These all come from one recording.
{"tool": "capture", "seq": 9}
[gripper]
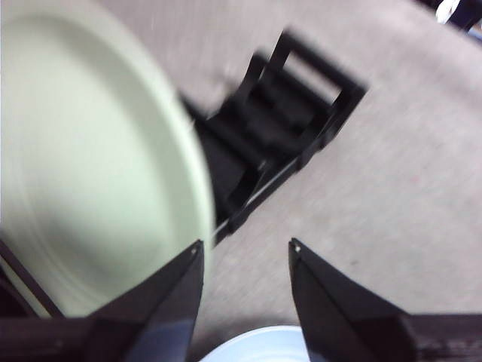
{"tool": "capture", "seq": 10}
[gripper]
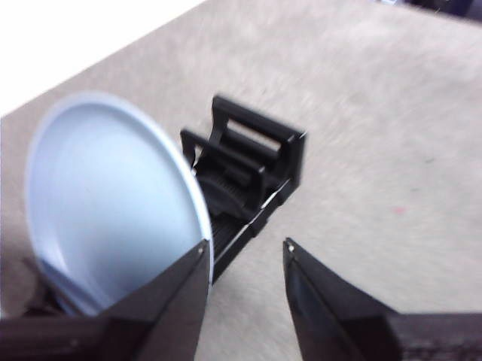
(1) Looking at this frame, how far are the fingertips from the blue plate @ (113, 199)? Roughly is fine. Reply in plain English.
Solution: Around 0.18 m to the blue plate @ (113, 199).
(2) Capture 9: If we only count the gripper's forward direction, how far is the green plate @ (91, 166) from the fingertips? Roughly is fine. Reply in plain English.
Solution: Approximately 0.08 m.
